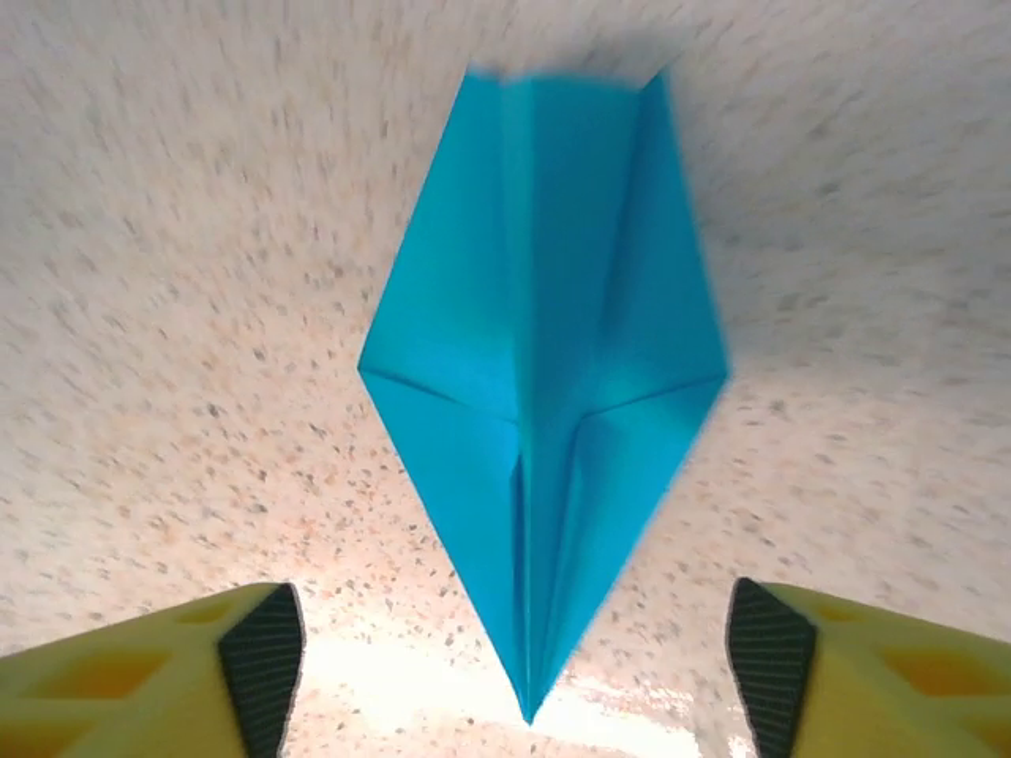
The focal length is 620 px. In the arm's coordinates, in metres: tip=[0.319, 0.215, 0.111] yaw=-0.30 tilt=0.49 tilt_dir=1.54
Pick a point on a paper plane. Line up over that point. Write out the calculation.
Paper plane: pixel (545, 379)
Where the gripper would land: (559, 508)
Offset right in the image ≈ -0.003 m
Offset up in the image ≈ 0.038 m
Image right, in the arm's axes = (cos(yaw), sin(yaw)) = (cos(-0.30), sin(-0.30)) = (0.955, -0.296)
Image up, in the arm's axes = (-sin(yaw), cos(yaw)) = (0.296, 0.955)
Move = offset right × image right + offset up × image up = -0.003 × (0.955, -0.296) + 0.038 × (0.296, 0.955) = (0.008, 0.037) m
Goal = tip + move = (0.319, 0.215) + (0.008, 0.037) = (0.327, 0.252) m
Distance to move = √(0.008² + 0.037²) = 0.038 m
Lined up before moving (within 0.02 m)? 0.038 ≥ 0.02, so no
